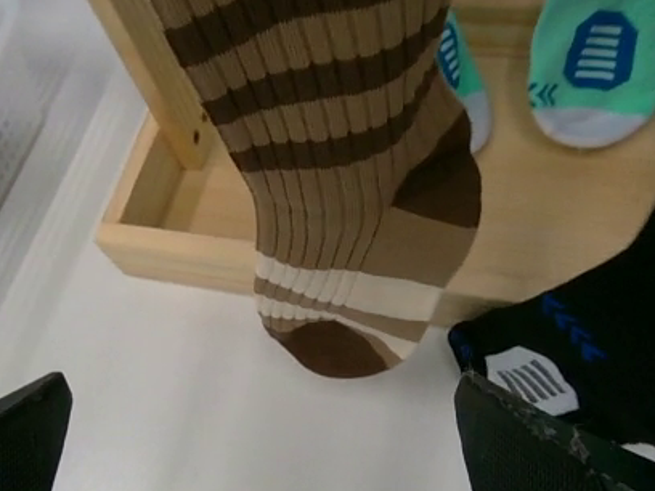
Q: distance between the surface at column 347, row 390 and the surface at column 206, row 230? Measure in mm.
159 millimeters.

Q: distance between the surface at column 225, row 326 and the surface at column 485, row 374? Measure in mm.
172 millimeters.

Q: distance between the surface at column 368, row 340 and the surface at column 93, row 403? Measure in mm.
217 millimeters.

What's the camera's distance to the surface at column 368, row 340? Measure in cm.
28.7 centimeters.

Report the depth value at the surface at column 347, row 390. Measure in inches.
15.0 inches.

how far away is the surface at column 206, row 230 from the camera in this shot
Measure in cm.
45.3 centimeters.

